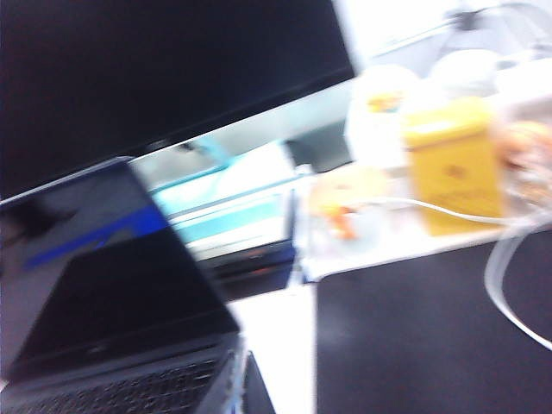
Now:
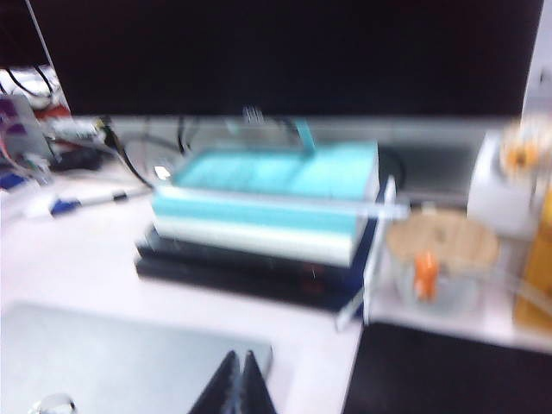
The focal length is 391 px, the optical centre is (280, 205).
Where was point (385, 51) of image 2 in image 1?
[245, 58]
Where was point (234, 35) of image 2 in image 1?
[120, 85]
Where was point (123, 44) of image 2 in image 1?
[27, 124]
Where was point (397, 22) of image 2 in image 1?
[244, 33]
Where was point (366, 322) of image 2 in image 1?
[316, 279]
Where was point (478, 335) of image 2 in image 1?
[402, 253]
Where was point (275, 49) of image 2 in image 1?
[159, 85]
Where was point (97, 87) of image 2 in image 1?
[15, 170]
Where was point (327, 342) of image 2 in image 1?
[288, 308]
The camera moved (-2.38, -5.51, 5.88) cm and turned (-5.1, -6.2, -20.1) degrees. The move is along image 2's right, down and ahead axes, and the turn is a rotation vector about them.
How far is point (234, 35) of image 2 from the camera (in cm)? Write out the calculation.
Match in image 1: (120, 85)
Lens distortion: small
Corrected for the turn = (120, 85) rotated by (5.1, 6.2, 20.1) degrees = (218, 10)
Parallax in y = 10 - 35 = -25 px
Pixels from centre = 10 - 205 = -195 px
Depth = (focal length * move down - pixels from centre * move ahead) / parallax = (391 * (-5.51) - (-195) * 5.88) / (-25) = (-2154.41 - (-1146.6)) / (-25) = -1007.81 / (-25) = 40.3 cm
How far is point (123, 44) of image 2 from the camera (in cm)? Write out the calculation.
Match in image 1: (27, 124)
Lens distortion: small
Corrected for the turn = (27, 124) rotated by (5.1, 6.2, 20.1) degrees = (123, 20)
Parallax in y = 20 - 44 = -24 px
Pixels from centre = 20 - 205 = -185 px
Depth = (focal length * move down - pixels from centre * move ahead) / parallax = (391 * (-5.51) - (-185) * 5.88) / (-24) = (-2154.41 - (-1087.8)) / (-24) = -1066.61 / (-24) = 44.4 cm
